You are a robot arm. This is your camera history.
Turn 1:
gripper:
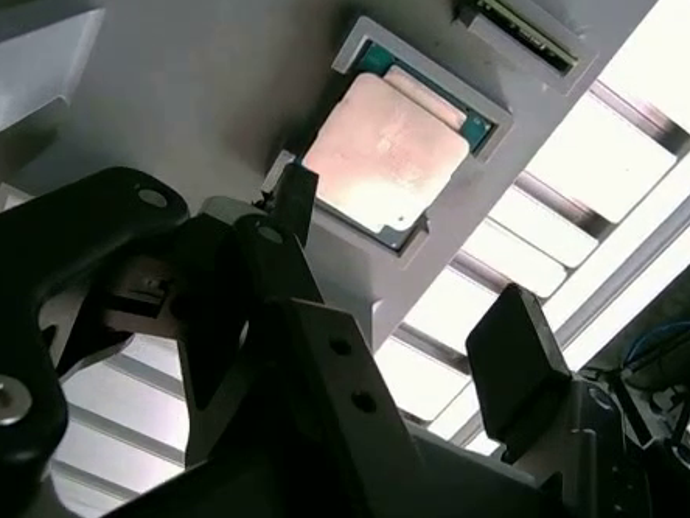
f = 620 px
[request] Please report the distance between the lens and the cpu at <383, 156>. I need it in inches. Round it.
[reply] 8 inches
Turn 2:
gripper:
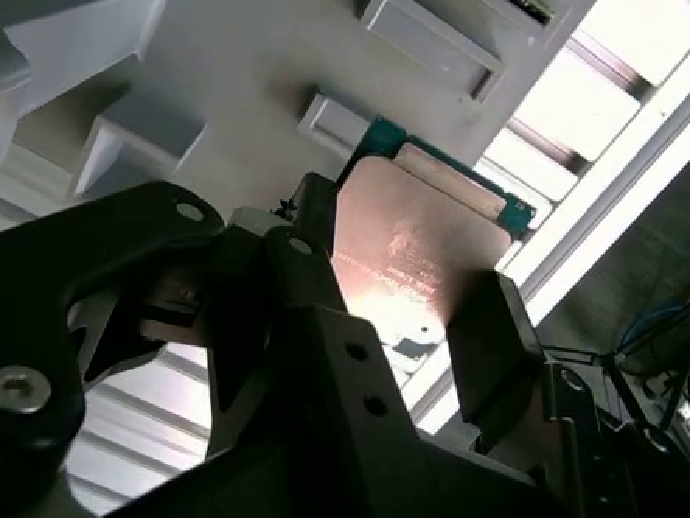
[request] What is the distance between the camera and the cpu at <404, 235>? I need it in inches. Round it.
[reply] 6 inches
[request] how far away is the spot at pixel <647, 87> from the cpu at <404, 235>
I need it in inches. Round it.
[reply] 7 inches
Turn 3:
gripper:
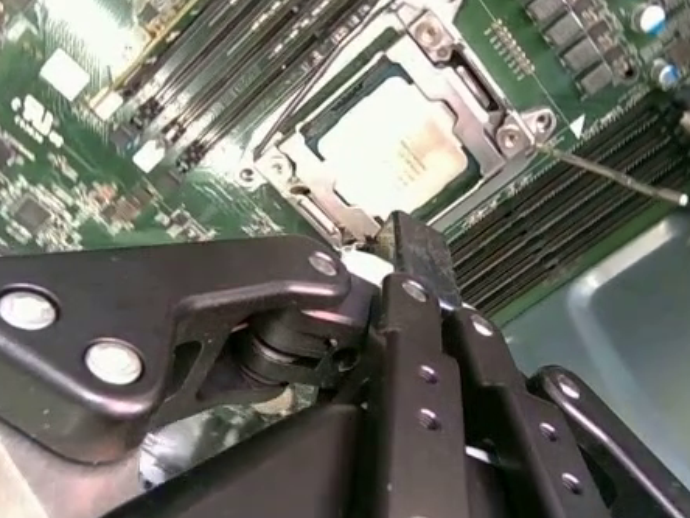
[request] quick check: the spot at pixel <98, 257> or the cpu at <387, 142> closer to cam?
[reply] The spot at pixel <98, 257>
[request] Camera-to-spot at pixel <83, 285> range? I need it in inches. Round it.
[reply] 3 inches
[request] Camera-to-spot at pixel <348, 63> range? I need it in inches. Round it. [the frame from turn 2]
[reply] 10 inches
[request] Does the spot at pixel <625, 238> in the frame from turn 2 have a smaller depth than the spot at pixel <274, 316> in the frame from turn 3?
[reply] No
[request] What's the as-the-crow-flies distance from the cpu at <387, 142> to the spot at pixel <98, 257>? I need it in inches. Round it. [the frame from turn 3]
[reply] 6 inches
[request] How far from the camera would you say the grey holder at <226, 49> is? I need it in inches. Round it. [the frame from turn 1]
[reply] 8 inches
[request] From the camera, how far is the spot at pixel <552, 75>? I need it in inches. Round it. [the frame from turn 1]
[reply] 7 inches
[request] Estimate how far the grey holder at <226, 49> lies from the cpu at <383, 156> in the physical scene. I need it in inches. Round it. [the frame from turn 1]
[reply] 2 inches
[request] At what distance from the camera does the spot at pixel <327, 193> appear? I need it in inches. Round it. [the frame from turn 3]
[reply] 9 inches
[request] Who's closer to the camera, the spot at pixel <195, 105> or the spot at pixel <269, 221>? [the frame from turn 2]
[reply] The spot at pixel <269, 221>
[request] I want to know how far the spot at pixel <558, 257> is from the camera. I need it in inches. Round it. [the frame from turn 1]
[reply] 9 inches
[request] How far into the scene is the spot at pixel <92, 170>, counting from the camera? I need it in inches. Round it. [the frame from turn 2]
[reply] 9 inches
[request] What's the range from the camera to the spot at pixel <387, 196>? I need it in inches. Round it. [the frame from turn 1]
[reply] 8 inches
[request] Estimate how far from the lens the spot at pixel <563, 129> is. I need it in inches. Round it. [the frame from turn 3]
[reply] 9 inches
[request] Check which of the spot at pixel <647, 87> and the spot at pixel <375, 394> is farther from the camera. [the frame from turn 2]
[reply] The spot at pixel <647, 87>
